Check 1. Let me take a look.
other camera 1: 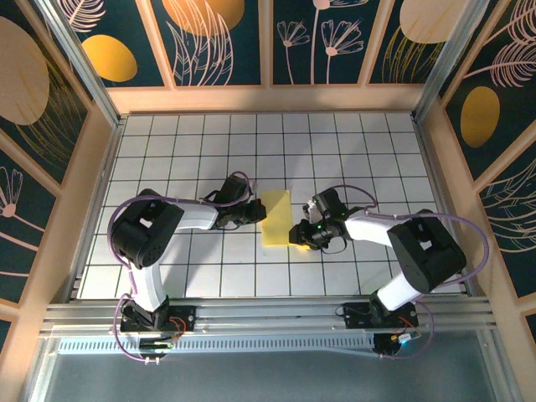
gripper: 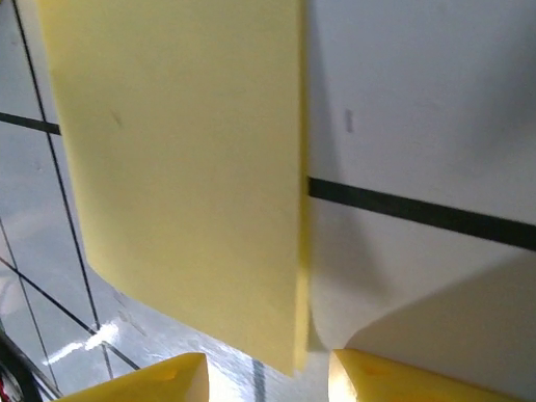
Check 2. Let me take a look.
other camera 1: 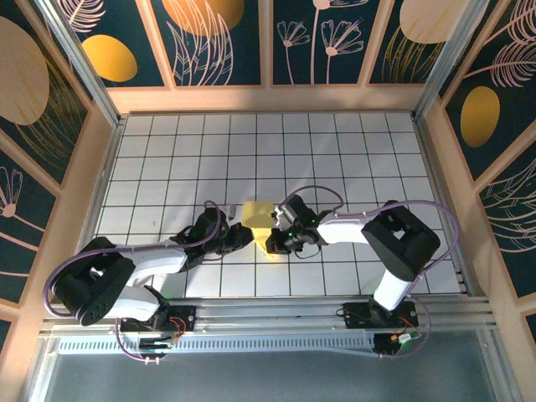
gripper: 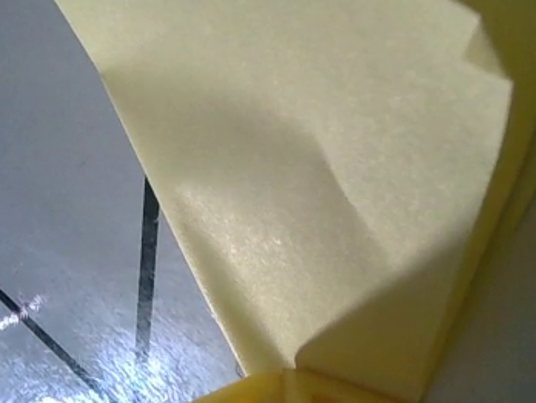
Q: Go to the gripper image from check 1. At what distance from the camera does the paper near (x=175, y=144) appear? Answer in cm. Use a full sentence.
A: Seen from the camera, the paper near (x=175, y=144) lies at a depth of 10.3 cm.
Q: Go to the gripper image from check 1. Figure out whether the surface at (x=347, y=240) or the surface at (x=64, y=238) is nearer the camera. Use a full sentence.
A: Comparing the surface at (x=64, y=238) and the surface at (x=347, y=240), the smaller distance from the camera belongs to the surface at (x=347, y=240).
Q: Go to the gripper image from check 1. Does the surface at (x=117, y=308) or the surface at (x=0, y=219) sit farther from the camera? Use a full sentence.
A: Checking the surface at (x=117, y=308) against the surface at (x=0, y=219), the farther from the camera turns out to be the surface at (x=0, y=219).
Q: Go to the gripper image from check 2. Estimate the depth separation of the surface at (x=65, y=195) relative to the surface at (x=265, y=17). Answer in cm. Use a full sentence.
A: Depth-wise, the surface at (x=65, y=195) exceeds the surface at (x=265, y=17) by 4.9 cm.
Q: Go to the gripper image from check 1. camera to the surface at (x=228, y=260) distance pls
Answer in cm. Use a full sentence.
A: In camera coordinates, the surface at (x=228, y=260) has a depth of 10.4 cm.
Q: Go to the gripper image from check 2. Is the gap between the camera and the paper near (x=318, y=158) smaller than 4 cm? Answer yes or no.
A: no
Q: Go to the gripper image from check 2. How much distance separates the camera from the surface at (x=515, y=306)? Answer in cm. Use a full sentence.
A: From the lens, the surface at (x=515, y=306) is about 6.6 cm away.
